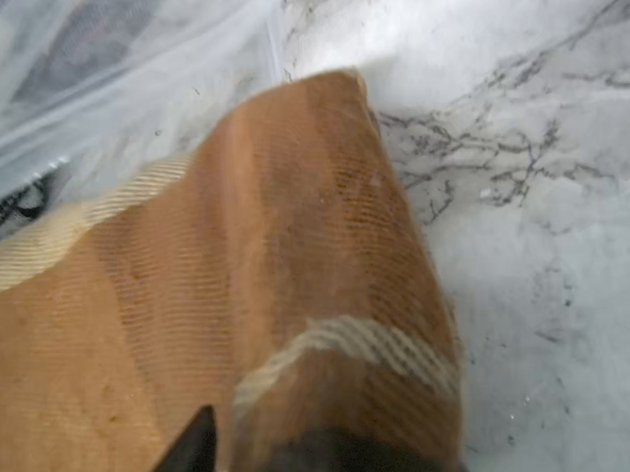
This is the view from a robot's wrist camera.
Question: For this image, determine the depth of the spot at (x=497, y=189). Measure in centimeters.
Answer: 14.4

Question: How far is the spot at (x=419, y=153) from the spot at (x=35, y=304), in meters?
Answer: 0.185

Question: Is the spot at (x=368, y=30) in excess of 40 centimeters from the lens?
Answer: no

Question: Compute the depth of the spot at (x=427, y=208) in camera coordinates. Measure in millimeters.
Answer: 155

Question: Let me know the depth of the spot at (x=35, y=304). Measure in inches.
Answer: 6.4

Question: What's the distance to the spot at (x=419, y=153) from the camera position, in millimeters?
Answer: 163

